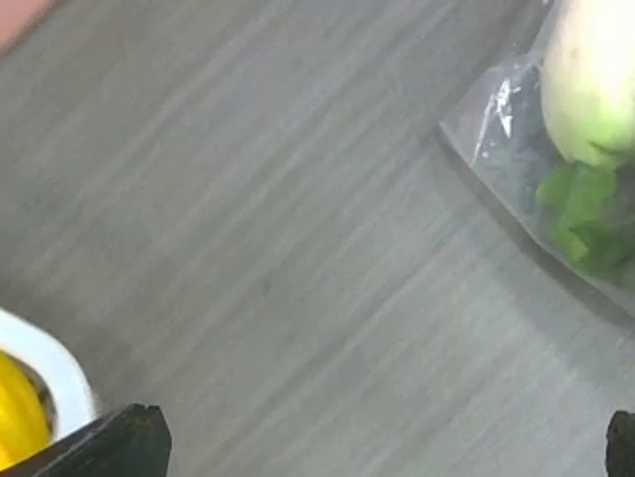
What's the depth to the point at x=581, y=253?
The depth of the point at x=581, y=253 is 13.5 inches.
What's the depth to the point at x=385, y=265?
The depth of the point at x=385, y=265 is 15.1 inches.
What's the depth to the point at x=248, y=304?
The depth of the point at x=248, y=304 is 15.4 inches.
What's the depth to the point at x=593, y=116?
The depth of the point at x=593, y=116 is 12.9 inches.
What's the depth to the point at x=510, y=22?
The depth of the point at x=510, y=22 is 15.3 inches.
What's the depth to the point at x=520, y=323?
The depth of the point at x=520, y=323 is 14.5 inches.
